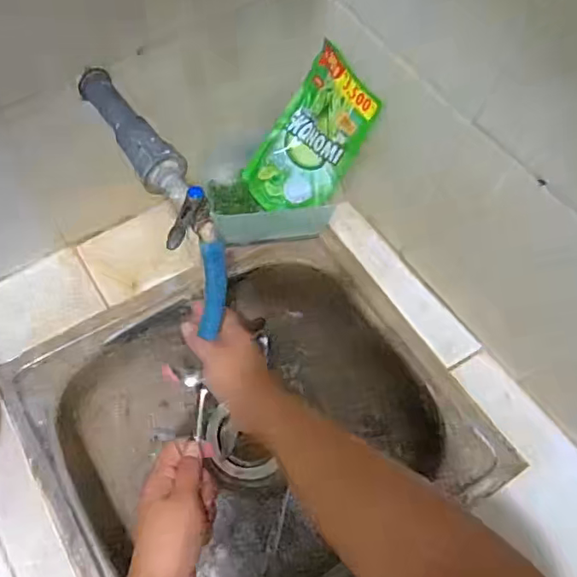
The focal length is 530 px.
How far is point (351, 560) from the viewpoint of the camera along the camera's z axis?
38.3cm

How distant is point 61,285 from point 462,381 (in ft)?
1.588

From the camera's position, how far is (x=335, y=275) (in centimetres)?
66.2

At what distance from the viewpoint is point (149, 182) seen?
43.1 cm

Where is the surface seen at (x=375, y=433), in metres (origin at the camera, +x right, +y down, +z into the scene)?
(0.104, 0.180, 0.666)

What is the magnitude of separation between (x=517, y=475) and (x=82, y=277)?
21.16 inches

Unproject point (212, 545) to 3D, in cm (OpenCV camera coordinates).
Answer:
(-8.9, 29.9, 60.1)

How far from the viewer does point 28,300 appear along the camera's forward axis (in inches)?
23.84

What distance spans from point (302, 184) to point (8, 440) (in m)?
0.433

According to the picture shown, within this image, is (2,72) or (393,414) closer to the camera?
(2,72)

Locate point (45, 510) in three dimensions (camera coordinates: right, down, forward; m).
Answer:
(-0.244, 0.223, 0.504)

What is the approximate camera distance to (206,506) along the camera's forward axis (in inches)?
17.56

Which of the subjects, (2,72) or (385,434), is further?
(385,434)

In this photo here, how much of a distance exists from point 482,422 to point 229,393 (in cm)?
29.5

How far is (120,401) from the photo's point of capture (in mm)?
671

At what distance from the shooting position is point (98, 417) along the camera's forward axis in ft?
2.170

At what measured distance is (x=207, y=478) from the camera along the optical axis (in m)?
0.466

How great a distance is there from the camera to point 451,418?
1.955ft

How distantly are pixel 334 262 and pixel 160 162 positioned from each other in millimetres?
290

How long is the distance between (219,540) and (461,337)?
36.7cm
